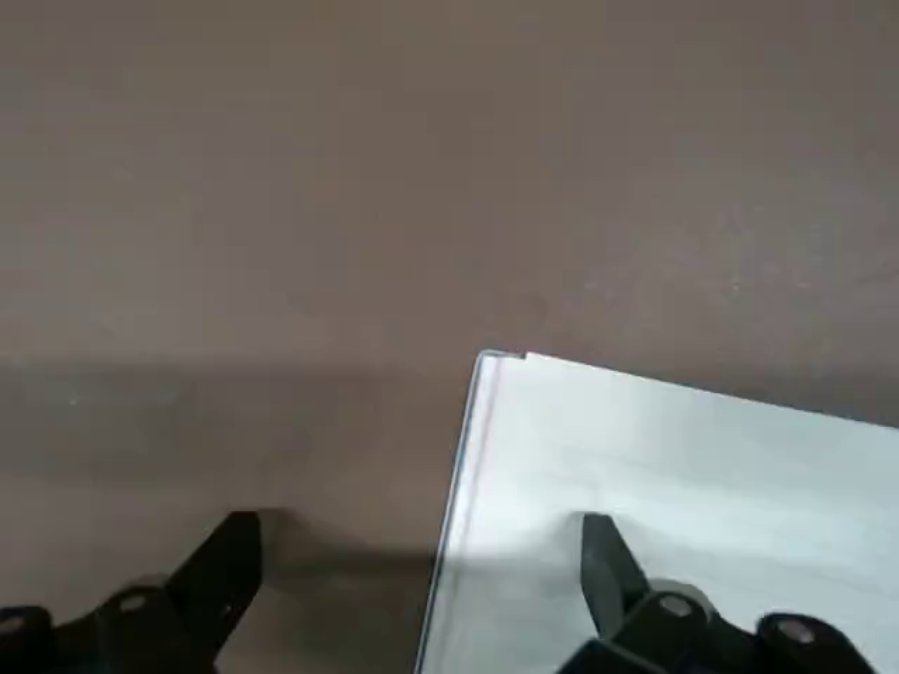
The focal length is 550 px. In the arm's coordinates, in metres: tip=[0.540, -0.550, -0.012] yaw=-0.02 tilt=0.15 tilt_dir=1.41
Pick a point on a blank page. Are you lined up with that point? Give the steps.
Blank page: pixel (756, 504)
Spot straight below the gripper: (423, 521)
Gap right in the image ≈ 0.086 m
Gap up in the image ≈ 0.009 m
Image right, in the arm's axes = (cos(yaw), sin(yaw)) = (cos(-0.02), sin(-0.02)) = (1.000, -0.020)
Image up, in the arm's axes = (-sin(yaw), cos(yaw)) = (0.020, 1.000)
Move = gap right × image right + gap up × image up = 0.086 × (1.000, -0.020) + 0.009 × (0.020, 1.000) = (0.086, 0.007) m
Goal = tip + move = (0.540, -0.550) + (0.086, 0.007) = (0.626, -0.543) m
Distance to move = √(0.086² + 0.007²) = 0.086 m
Lined up (within 0.02 m)? 0.086 ≥ 0.02, so no
